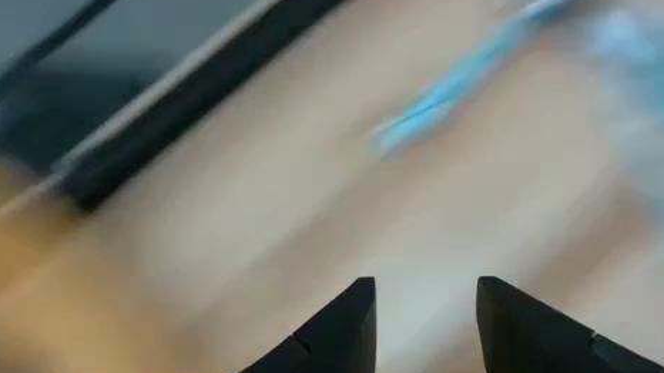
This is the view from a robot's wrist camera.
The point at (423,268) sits 23 centimeters from the camera.
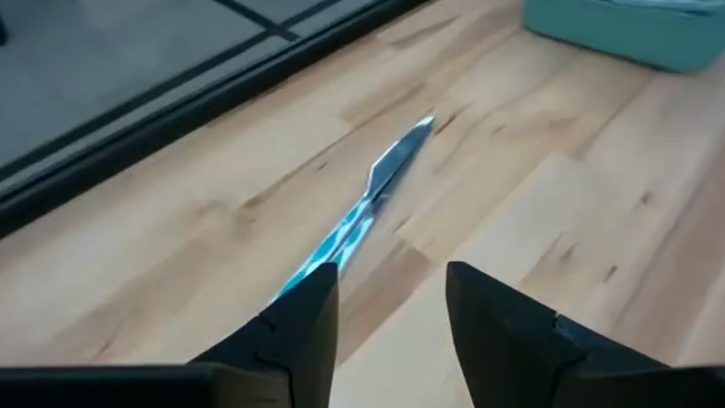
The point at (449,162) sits 33 centimeters from the camera.
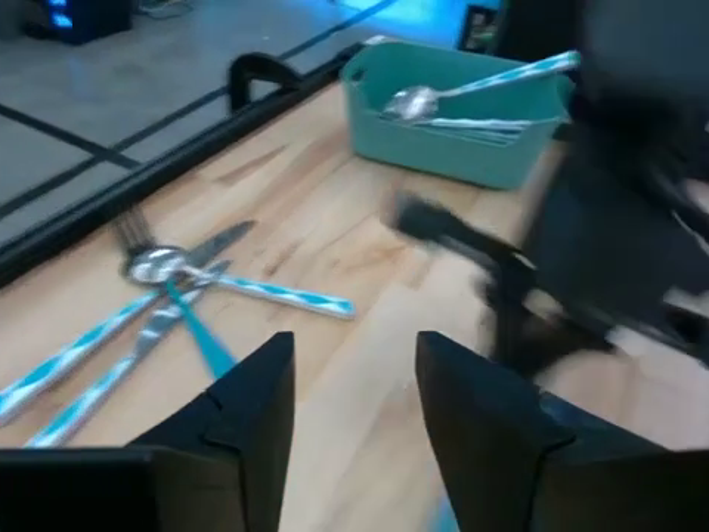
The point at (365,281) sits 36 centimeters from the camera.
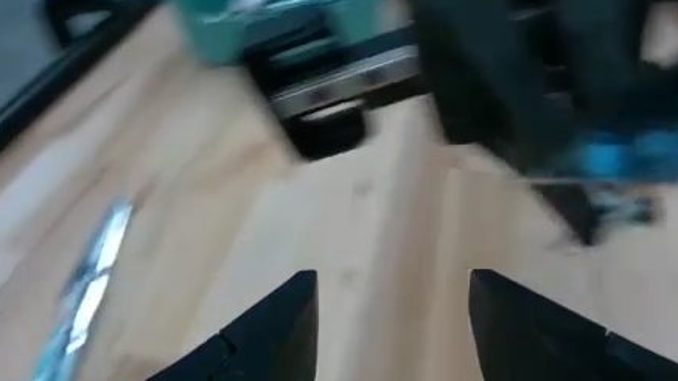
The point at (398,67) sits 17 centimeters from the camera.
